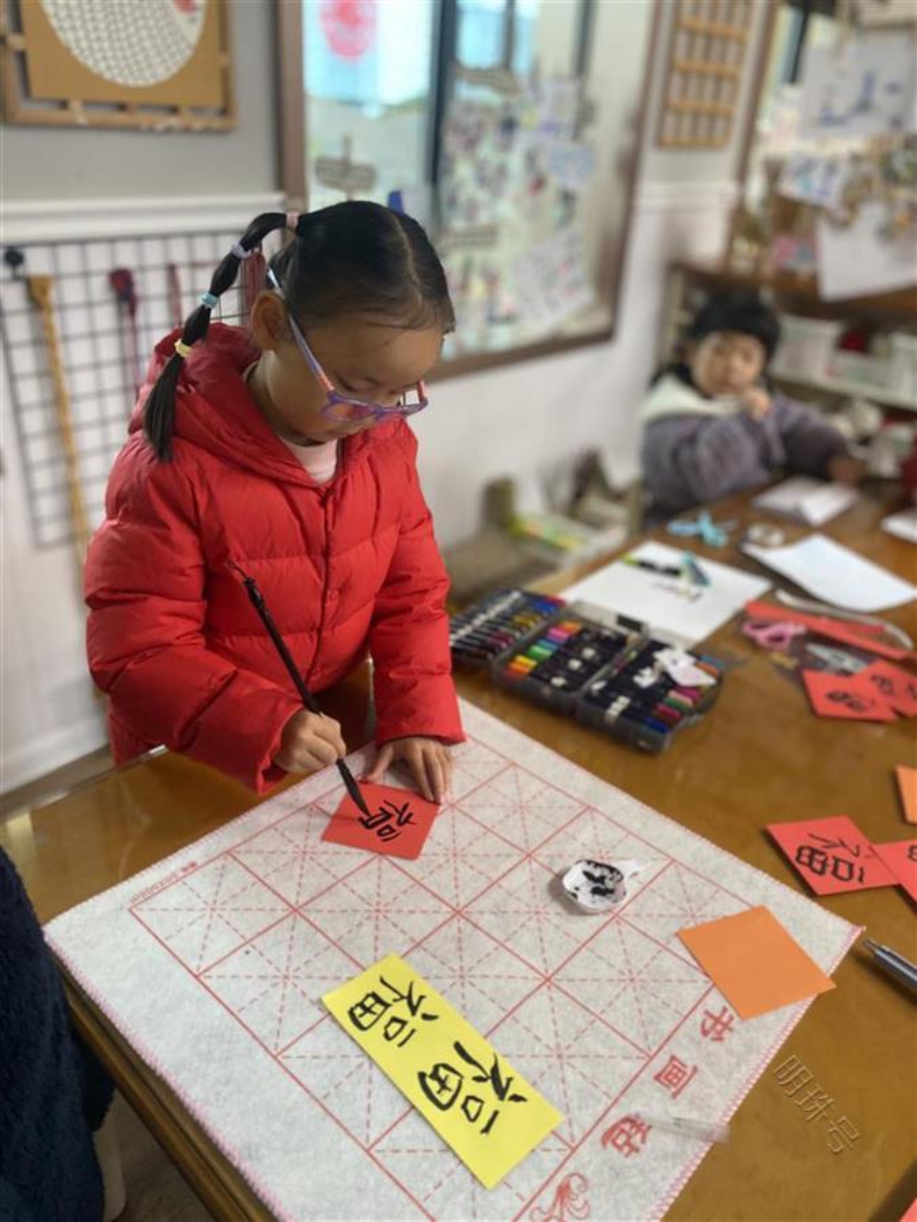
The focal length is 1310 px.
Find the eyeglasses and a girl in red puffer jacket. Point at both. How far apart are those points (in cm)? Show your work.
Eyeglasses: at (345, 401), depth ≈ 102.4 cm
Girl in red puffer jacket: at (281, 515), depth ≈ 110.8 cm
Difference in the image plane ≈ 10.3 cm
Depth difference = 110.8 − 102.4 = 8.4 cm
Total distance = √(difference in the image plane² + depth difference²) = √(10.3² + 8.4²) = 13.3 cm
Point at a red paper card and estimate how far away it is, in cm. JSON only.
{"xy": [832, 854], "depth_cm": 109.9}
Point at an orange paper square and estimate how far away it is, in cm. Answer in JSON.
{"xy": [754, 961], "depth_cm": 97.8}
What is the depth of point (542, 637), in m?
1.334
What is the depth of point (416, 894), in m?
1.007
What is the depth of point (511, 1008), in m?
0.923
